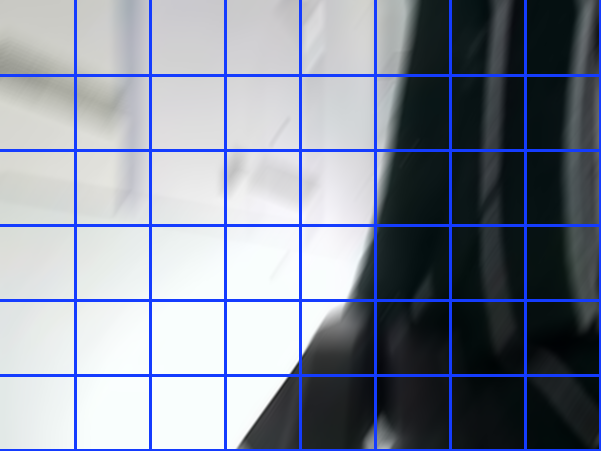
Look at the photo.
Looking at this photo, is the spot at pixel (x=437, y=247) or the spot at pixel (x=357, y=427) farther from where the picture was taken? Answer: the spot at pixel (x=437, y=247)
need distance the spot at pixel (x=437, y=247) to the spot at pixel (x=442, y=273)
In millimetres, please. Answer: around 5 millimetres
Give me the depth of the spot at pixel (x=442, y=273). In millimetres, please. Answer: around 91 millimetres
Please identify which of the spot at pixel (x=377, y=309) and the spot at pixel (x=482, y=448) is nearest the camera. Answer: the spot at pixel (x=482, y=448)
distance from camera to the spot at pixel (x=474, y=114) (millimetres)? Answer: around 93 millimetres
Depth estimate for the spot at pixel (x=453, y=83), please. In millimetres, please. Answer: around 94 millimetres
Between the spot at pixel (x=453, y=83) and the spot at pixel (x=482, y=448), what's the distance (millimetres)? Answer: around 70 millimetres
